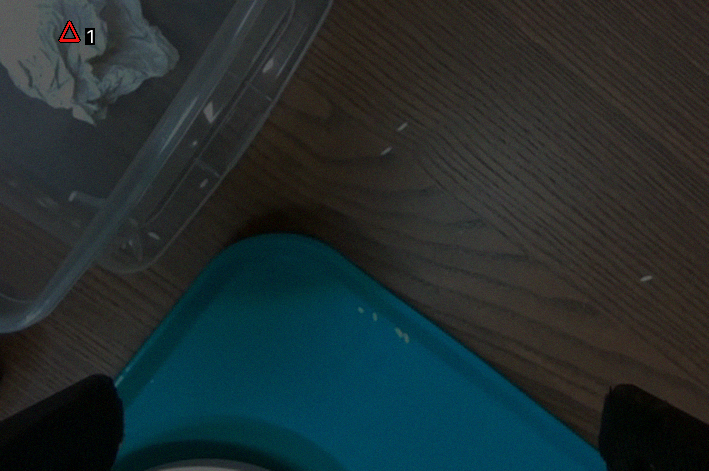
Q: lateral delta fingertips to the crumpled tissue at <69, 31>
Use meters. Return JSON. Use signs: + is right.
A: {"right_m": -0.12}
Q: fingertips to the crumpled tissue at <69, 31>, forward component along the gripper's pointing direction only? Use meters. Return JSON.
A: {"estimate_m": 0.15}
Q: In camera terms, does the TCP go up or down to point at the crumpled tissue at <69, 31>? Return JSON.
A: {"estimate": "up"}
